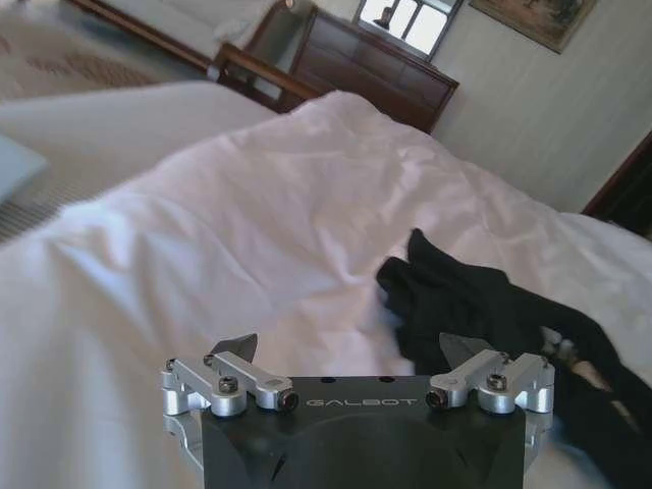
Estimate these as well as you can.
The camera is separated from the clothes at (479, 306) by 33 cm.
Measured from the camera, the closer of pixel (482, 330) and pixel (268, 49) is pixel (482, 330).
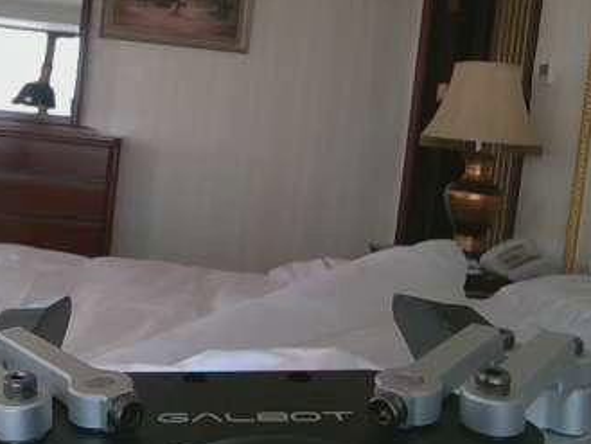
The camera is separated from pixel (108, 283) by 148 cm.
Measured from the camera, the closer of pixel (315, 110) and pixel (27, 243) is pixel (27, 243).
